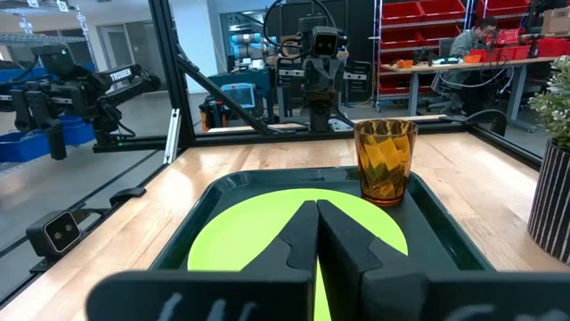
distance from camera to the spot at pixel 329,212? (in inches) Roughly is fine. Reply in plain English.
The camera sees the spot at pixel 329,212 at a depth of 4 in.
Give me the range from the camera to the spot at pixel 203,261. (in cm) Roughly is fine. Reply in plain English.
From the lens, the spot at pixel 203,261 is about 30 cm away.
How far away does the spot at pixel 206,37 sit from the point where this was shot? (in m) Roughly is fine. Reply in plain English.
Along the camera's viewing axis, the spot at pixel 206,37 is 4.02 m out.
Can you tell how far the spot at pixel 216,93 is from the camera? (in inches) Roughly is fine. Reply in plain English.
The camera sees the spot at pixel 216,93 at a depth of 29 in.
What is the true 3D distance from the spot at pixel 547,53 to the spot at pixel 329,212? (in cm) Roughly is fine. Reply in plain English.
The spot at pixel 547,53 and the spot at pixel 329,212 sit about 353 cm from each other.
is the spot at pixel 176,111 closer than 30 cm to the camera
no
